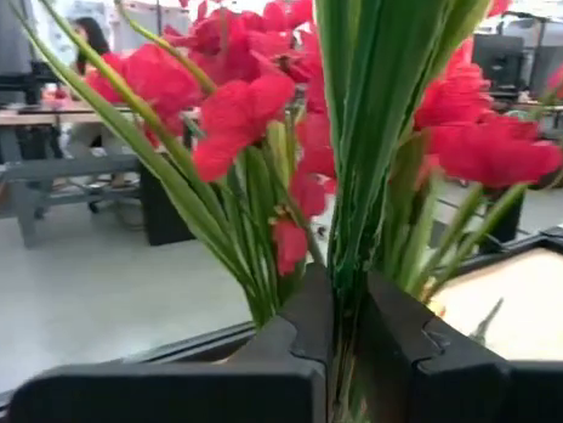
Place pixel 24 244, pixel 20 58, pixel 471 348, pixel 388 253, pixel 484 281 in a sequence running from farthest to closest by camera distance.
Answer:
pixel 20 58 > pixel 24 244 > pixel 484 281 > pixel 388 253 > pixel 471 348

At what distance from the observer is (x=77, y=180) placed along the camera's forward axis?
3054mm

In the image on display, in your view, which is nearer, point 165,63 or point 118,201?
point 165,63

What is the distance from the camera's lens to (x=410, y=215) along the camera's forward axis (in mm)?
118

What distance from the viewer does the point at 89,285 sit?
88.88 inches

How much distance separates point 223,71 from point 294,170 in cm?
4.9

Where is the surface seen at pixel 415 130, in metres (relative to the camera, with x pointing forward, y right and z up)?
(0.114, 0.040, 0.024)

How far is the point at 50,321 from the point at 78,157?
1.338 m

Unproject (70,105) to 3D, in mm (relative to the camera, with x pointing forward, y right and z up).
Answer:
(2565, -1327, 672)

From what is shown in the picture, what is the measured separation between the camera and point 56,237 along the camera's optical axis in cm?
286.9

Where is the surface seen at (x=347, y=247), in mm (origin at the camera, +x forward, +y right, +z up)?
(97, 16, -9)

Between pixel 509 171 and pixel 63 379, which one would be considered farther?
pixel 509 171

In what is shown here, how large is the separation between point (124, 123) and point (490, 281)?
59.5 centimetres

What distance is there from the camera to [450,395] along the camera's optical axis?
44 mm

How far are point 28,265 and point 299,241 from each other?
281.3 cm

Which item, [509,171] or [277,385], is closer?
[277,385]

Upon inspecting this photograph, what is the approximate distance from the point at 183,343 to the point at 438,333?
41.0cm

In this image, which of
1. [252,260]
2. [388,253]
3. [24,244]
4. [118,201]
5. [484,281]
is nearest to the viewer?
[388,253]

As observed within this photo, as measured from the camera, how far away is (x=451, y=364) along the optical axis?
2.16 inches

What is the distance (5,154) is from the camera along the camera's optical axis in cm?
254.9

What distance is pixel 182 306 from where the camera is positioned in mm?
2059

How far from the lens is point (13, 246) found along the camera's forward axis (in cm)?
273.0

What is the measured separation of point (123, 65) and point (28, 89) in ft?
10.160
